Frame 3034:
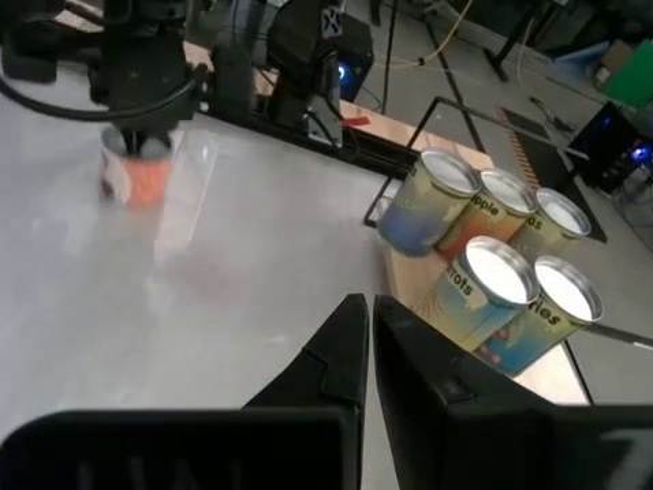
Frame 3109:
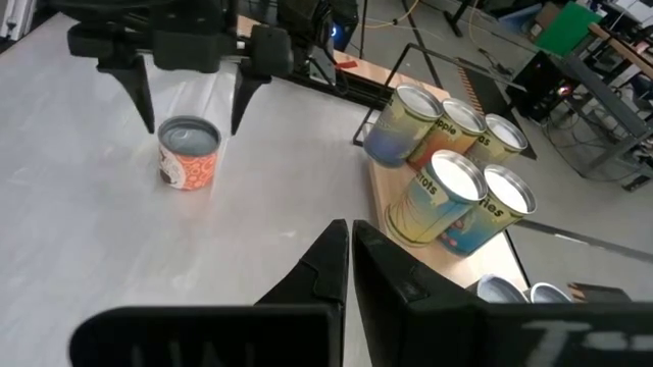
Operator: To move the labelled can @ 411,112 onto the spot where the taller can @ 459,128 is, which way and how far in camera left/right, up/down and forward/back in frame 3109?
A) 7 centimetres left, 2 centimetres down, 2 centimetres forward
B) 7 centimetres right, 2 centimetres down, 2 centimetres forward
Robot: B)
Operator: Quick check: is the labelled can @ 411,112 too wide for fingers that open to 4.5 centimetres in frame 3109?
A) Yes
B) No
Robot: A)
